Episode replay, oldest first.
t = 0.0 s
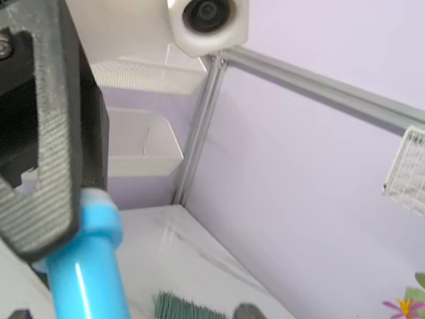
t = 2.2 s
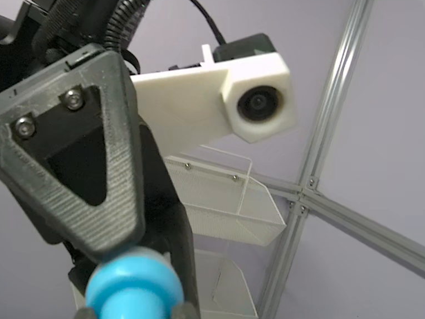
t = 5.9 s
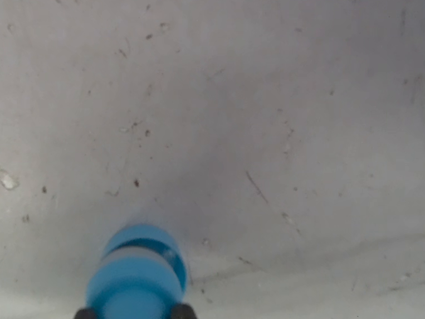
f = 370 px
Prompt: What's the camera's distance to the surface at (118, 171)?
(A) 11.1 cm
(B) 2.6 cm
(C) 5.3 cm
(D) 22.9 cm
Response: A

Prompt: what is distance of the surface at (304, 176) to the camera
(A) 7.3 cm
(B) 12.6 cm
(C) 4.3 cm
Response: B

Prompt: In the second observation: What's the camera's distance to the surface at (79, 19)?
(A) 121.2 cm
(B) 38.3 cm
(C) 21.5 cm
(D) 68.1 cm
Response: C

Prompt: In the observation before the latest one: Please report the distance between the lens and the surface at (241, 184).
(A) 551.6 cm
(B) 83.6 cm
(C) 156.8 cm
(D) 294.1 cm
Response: B

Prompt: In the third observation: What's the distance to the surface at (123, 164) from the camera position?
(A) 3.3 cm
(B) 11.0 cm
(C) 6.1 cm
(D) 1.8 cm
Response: B

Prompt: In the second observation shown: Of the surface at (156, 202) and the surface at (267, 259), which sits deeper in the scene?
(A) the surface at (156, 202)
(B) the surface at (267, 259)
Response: B

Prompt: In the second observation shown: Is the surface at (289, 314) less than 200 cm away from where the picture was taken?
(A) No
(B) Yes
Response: B

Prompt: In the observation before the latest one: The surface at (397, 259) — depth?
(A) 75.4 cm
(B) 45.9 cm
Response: A

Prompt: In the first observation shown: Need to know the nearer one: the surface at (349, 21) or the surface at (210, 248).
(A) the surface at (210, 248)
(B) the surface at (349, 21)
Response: B

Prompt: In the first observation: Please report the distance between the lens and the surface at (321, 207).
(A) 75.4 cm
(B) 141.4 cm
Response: A

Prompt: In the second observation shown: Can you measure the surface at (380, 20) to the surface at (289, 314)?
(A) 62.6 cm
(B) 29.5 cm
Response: A

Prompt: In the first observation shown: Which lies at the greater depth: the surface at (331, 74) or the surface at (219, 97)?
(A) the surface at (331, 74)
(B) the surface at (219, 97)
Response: B

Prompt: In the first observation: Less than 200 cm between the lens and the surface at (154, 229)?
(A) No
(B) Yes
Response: B

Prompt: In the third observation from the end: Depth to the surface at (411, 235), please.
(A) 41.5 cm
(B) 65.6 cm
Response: B

